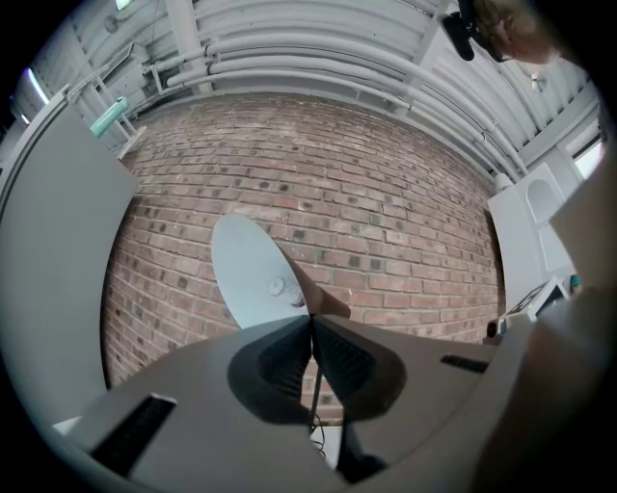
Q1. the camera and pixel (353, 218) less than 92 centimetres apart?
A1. yep

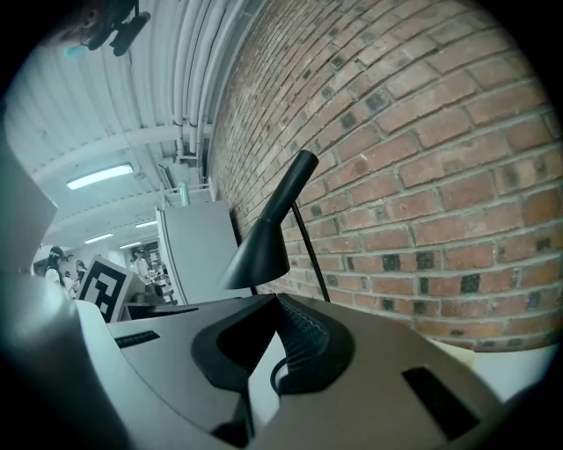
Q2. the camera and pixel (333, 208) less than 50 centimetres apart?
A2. yep

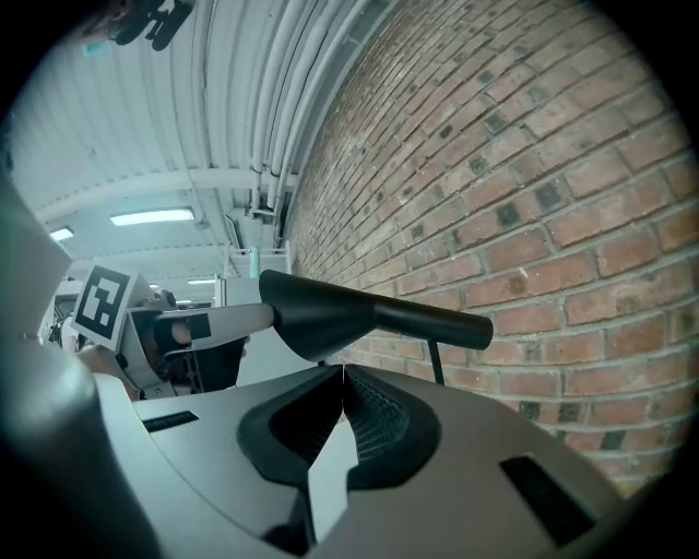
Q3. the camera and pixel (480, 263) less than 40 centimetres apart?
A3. yep

